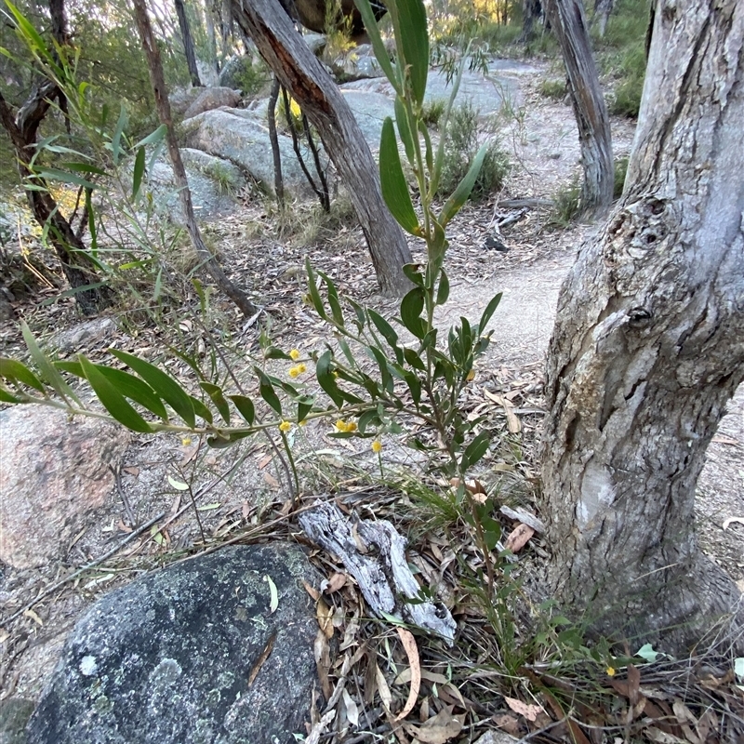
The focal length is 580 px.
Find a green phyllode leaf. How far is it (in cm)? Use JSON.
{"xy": [395, 181], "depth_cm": 65.6}
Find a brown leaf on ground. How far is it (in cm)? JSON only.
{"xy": [414, 670], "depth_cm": 100.3}
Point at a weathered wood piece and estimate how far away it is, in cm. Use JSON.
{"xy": [376, 566], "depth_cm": 108.7}
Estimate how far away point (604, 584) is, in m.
0.975
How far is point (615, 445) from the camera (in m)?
0.892
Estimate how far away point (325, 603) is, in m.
1.089
